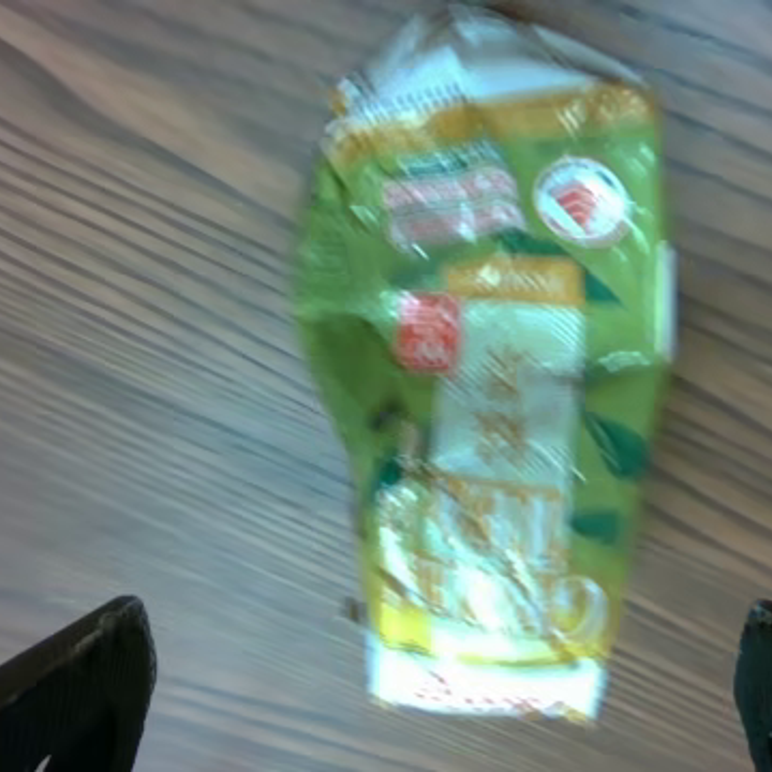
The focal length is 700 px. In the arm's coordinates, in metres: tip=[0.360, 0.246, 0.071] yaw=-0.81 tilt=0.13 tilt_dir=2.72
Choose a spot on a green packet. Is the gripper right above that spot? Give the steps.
Green packet: at (487, 271)
Spot straight below the gripper: (465, 486)
Error right in the image ≈ 0.003 m
Error up in the image ≈ 0.038 m
Image right, in the arm's axes = (cos(yaw), sin(yaw)) = (cos(-0.81), sin(-0.81)) = (0.689, -0.724)
Image up, in the arm's axes = (-sin(yaw), cos(yaw)) = (0.724, 0.689)
Move = error right * image right + error up * image up = 0.003 * (0.689, -0.724) + 0.038 * (0.724, 0.689) = (0.030, 0.024) m
Target = tip + move = (0.360, 0.246) + (0.030, 0.024) = (0.390, 0.270) m
Length of the move = sqrt(0.030^2 + 0.024^2) = 0.038 m
Lined up (within 0.02 m)? 0.038 >= 0.02, so no
